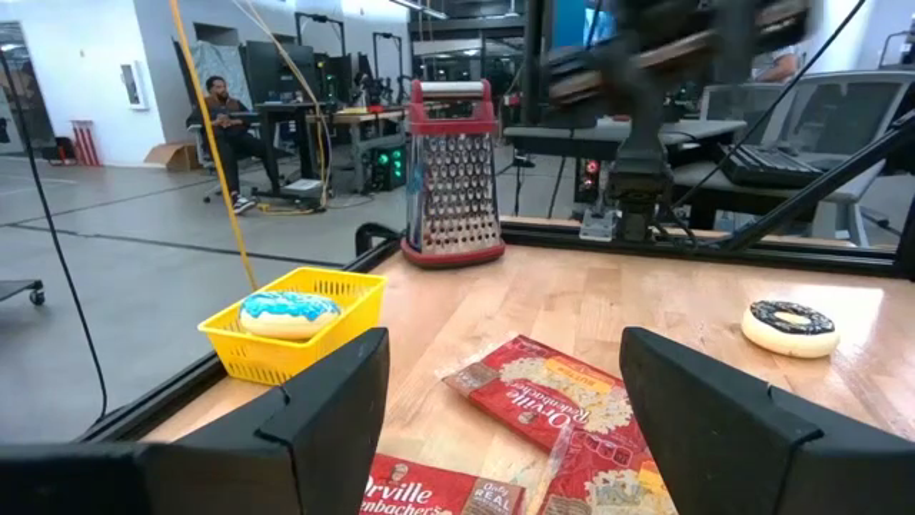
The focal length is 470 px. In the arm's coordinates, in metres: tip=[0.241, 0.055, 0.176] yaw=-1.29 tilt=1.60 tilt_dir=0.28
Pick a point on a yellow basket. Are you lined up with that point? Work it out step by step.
Yellow basket: pixel (262, 359)
Spot straight below the gripper: below the picture
Gap right in the picture: about -0.179 m
Gap up in the picture: about 0.243 m
Picture right, in the arm's axes = (cos(yaw), sin(yaw)) = (cos(-1.29), sin(-1.29)) = (0.277, -0.961)
Picture up, in the arm's axes = (-sin(yaw), cos(yaw)) = (0.961, 0.277)
Move = gap right * picture right + gap up * picture up = -0.179 * (0.277, -0.961) + 0.243 * (0.961, 0.277) = (0.184, 0.239) m
Goal = tip + move = (0.241, 0.055) + (0.184, 0.239) = (0.425, 0.294) m
Length of the move = sqrt(0.184^2 + 0.239^2) = 0.302 m
Lined up (within 0.02 m)? 0.302 >= 0.02, so no
